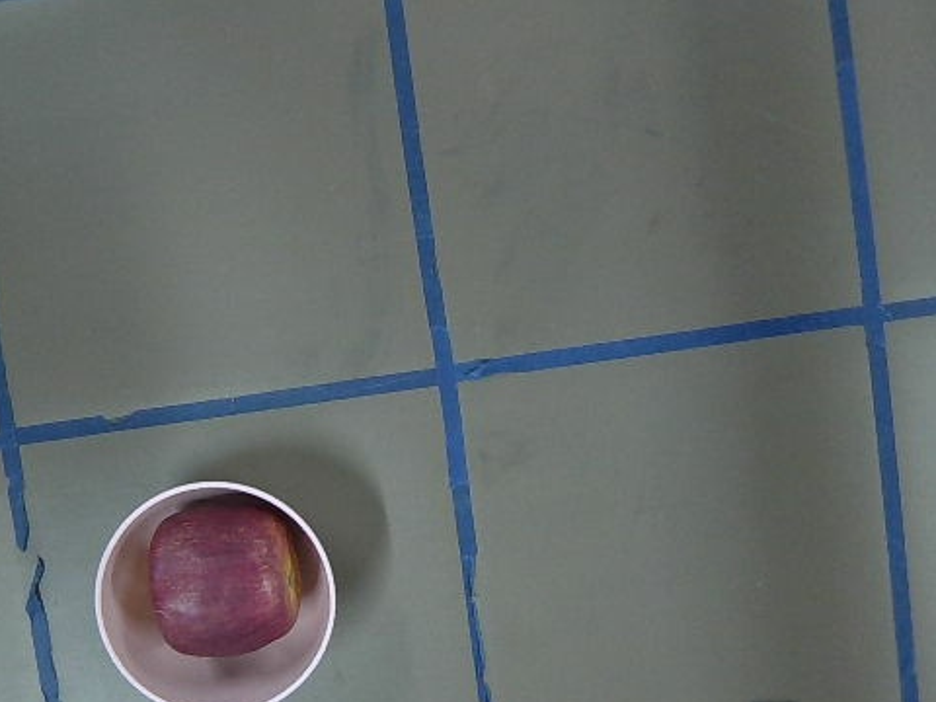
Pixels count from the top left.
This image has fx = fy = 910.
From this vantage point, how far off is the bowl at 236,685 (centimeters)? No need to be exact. Around 49 cm.
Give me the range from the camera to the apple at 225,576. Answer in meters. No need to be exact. 0.46 m, roughly.
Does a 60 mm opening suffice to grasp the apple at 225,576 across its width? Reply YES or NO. NO
